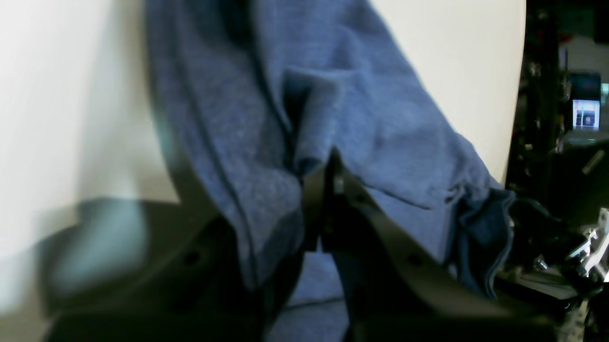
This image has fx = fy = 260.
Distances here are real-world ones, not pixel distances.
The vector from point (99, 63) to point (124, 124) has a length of 0.8 in.
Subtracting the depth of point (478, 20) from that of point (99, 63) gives -10.3 in.
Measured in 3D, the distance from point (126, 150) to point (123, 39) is 1.5 in.
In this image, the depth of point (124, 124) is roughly 3.5 in.
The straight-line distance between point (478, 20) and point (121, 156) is 17.3 in.
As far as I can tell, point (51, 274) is 3.1 in from the camera.
